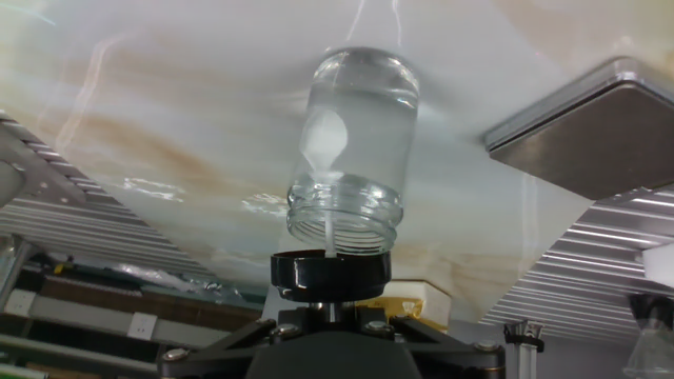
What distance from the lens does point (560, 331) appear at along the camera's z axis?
0.838m

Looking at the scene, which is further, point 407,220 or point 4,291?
point 4,291

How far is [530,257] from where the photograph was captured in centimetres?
52.6

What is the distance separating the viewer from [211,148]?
41.7cm

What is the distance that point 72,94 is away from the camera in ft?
1.218

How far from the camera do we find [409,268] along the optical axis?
65.4 cm

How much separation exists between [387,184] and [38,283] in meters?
2.123

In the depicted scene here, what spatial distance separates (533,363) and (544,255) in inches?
16.50

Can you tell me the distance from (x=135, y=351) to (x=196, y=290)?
23.22 inches

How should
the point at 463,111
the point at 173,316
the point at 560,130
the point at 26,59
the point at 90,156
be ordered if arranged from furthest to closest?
1. the point at 173,316
2. the point at 90,156
3. the point at 26,59
4. the point at 463,111
5. the point at 560,130

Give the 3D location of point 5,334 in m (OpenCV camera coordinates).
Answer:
(-1.394, 0.621, 1.981)

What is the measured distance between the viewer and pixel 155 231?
0.704m

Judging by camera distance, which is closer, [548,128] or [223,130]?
[548,128]

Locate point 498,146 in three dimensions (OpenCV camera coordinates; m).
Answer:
(0.101, -0.025, 0.305)

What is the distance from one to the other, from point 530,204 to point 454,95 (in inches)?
6.58

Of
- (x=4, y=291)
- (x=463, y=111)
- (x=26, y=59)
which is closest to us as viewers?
(x=463, y=111)

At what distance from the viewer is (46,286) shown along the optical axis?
6.226ft

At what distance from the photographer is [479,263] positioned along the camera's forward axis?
57.5cm

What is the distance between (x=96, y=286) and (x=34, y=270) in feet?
0.721

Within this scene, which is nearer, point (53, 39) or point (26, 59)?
point (53, 39)

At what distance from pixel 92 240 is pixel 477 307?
67.2 cm

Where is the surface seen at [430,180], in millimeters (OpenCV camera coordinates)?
(76, -4, 399)

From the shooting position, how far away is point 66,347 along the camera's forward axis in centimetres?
202.0
